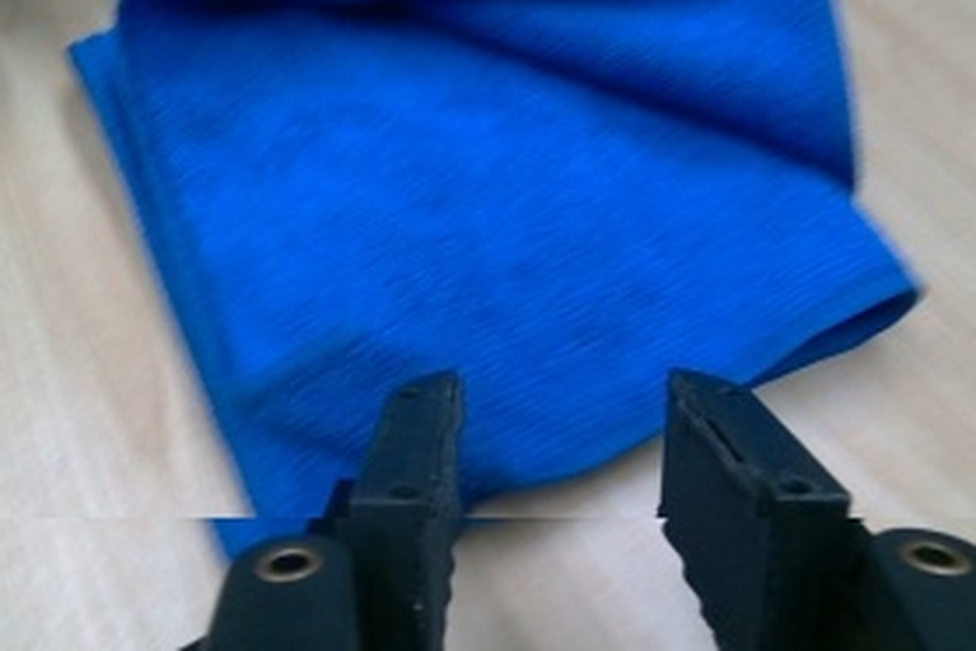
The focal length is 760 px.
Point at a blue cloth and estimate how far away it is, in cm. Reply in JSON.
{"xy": [488, 166], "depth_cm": 17.9}
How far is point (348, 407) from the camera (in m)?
0.140
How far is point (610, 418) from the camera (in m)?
0.150
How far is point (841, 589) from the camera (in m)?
0.071
